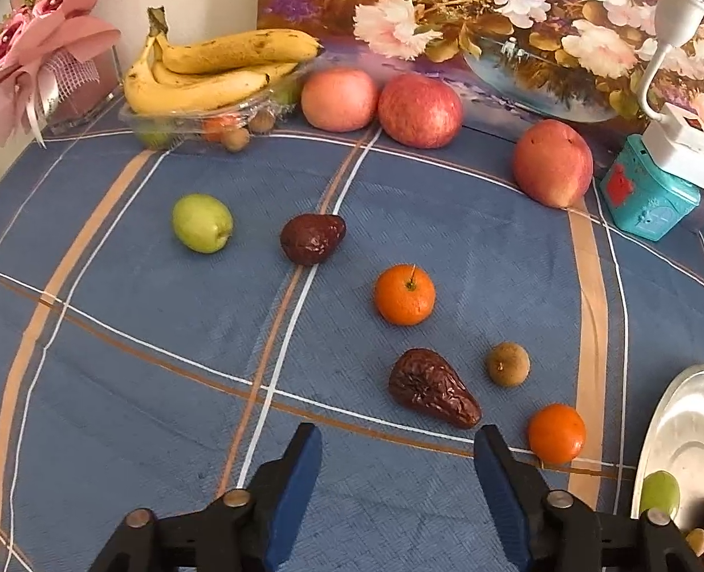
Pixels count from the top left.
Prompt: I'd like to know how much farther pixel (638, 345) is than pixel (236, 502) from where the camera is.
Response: About 13.1 cm.

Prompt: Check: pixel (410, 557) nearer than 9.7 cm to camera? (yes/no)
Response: No.

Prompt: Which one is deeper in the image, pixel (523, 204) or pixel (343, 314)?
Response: Pixel (523, 204).

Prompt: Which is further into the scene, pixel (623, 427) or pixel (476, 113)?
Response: Pixel (476, 113).

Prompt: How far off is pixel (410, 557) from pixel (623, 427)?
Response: About 17.0 cm.

